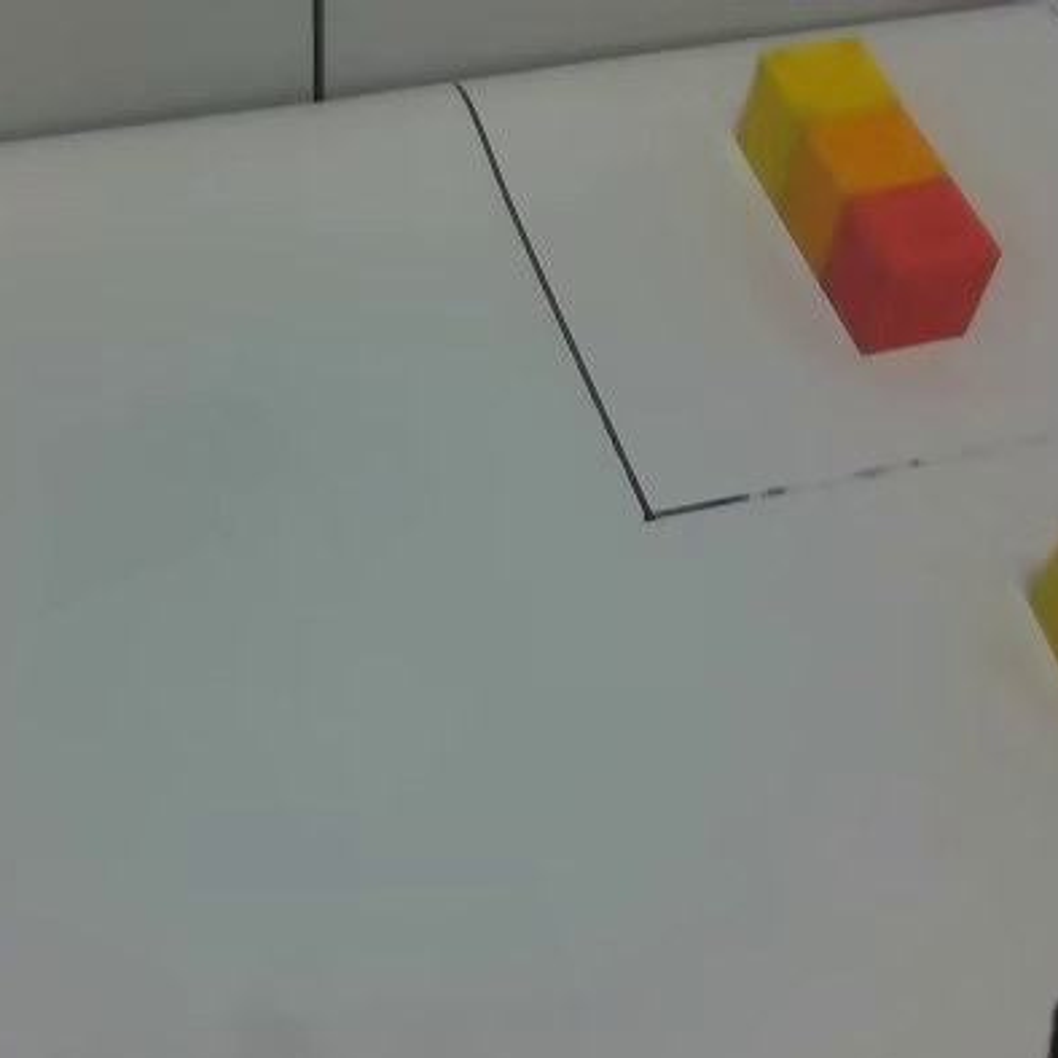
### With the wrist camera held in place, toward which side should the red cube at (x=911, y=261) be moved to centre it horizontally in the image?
left

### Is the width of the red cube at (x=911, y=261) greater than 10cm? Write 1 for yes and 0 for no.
0

